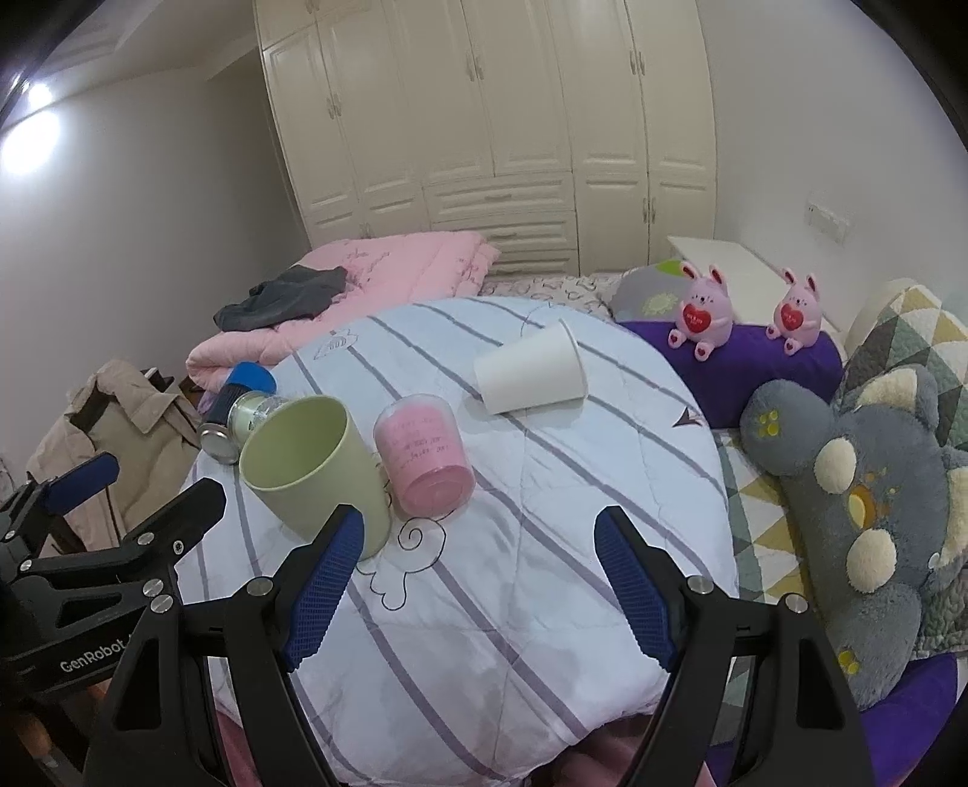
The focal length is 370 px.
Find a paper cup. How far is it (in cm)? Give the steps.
Position in the image: (536, 370)
Opposite edges: (478, 385), (580, 356)
Span in pixels = √((580 - 478)² + (385 - 356)²) = 106 px
Real span ≈ 8.4 cm
Depth = focal length × real span / span in pixels = 370 × 8.4 / 106 = 29.3 cm
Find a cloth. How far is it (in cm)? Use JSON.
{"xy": [300, 293], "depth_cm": 99.4}
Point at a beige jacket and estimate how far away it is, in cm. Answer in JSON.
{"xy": [166, 416], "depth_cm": 68.4}
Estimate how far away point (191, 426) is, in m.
0.75
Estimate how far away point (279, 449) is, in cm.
22.0
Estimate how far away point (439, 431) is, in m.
0.25
